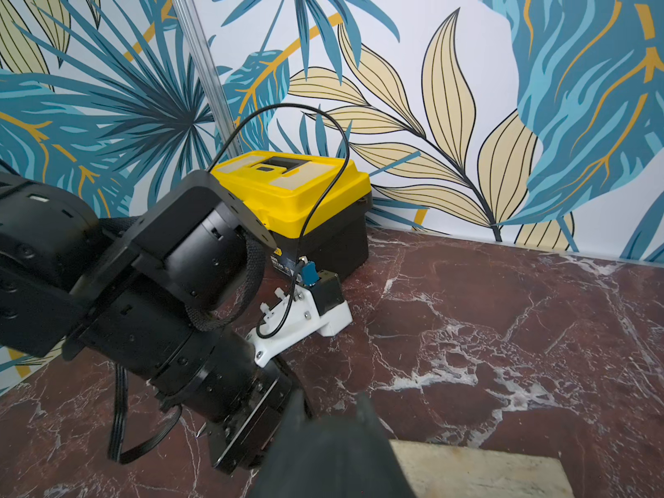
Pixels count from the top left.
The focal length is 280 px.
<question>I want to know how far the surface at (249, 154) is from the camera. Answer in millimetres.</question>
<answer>roughly 629 mm</answer>
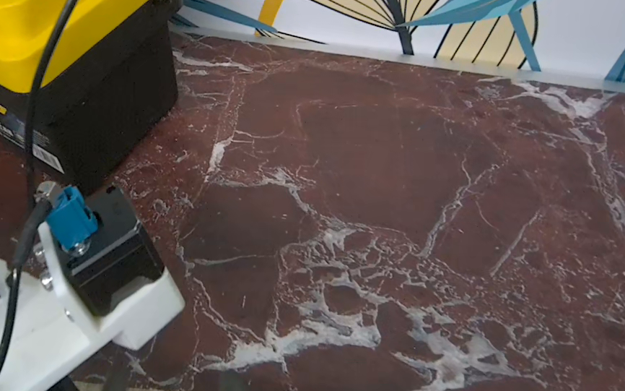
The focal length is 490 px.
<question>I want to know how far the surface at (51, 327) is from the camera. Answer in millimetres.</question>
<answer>roughly 155 mm</answer>
